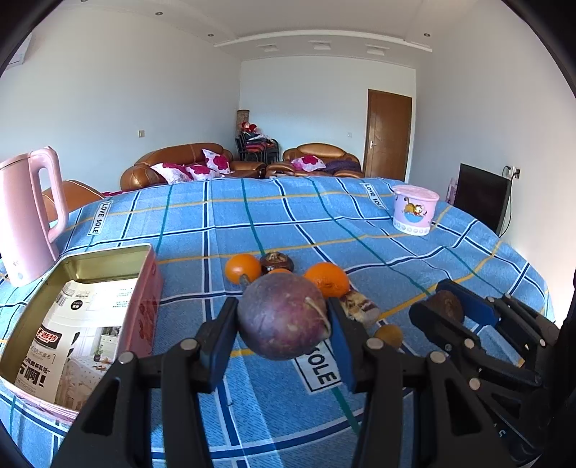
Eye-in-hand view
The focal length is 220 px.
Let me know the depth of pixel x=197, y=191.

41.3 cm

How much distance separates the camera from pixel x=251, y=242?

32.6 cm

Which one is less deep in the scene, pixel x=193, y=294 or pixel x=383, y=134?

pixel x=193, y=294

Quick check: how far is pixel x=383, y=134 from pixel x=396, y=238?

414.9 cm

